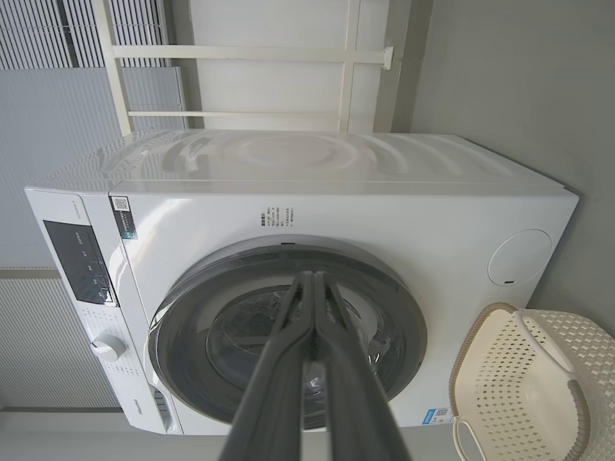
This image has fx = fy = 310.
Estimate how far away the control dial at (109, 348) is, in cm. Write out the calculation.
True size ≈ 5.4 cm
Opposite edges: (97, 336), (118, 358)
Size in pixels = √((118 - 97)² + (358 - 336)²) = 30 px
Depth = focal length × true size / size in pixels = 310 × 5.4 / 30 = 55.8 cm
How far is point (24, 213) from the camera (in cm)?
122.9
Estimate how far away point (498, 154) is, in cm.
64.8
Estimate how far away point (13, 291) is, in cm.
139.1
